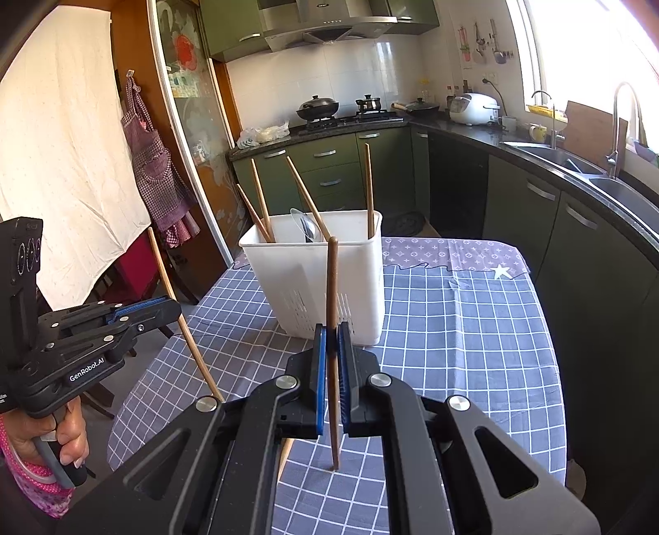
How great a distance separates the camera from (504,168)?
72.6cm

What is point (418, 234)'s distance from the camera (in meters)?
1.769

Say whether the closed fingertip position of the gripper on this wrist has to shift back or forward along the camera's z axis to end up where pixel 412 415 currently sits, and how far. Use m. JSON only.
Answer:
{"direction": "back", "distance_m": 0.067}

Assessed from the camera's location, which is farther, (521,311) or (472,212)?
(472,212)

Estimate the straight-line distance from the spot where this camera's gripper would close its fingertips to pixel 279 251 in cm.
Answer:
13.3

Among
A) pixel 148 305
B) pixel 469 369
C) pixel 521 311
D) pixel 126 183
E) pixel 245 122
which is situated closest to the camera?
pixel 148 305

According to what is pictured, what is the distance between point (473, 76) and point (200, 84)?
6.112 ft

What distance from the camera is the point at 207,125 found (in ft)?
4.203

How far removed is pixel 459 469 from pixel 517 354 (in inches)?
11.29

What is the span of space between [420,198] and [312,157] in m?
0.856

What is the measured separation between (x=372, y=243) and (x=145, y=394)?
1.320 ft

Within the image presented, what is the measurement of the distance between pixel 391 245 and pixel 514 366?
0.315 meters

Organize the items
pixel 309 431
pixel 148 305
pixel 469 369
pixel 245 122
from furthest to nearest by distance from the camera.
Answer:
1. pixel 245 122
2. pixel 469 369
3. pixel 148 305
4. pixel 309 431

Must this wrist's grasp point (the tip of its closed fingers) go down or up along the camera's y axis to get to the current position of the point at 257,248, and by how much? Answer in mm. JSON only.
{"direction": "up", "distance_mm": 59}

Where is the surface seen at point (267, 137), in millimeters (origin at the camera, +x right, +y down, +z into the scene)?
(-454, -1013, 1685)

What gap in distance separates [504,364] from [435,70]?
229.8cm

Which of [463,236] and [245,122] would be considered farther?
[245,122]

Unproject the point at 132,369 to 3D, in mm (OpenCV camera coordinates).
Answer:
(-1272, 639, 1190)

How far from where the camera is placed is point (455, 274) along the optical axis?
375 mm

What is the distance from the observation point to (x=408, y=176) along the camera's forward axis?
1751 mm

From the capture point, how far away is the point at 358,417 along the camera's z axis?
0.226ft

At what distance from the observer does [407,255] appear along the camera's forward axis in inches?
17.44

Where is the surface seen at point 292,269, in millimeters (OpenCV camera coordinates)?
(-35, -2, 252)

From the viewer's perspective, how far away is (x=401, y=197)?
6.132ft

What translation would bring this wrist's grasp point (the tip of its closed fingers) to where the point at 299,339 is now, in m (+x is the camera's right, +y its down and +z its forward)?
(-0.041, 0.058, 0.213)

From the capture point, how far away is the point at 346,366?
0.089 meters

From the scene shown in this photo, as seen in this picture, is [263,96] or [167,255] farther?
[263,96]
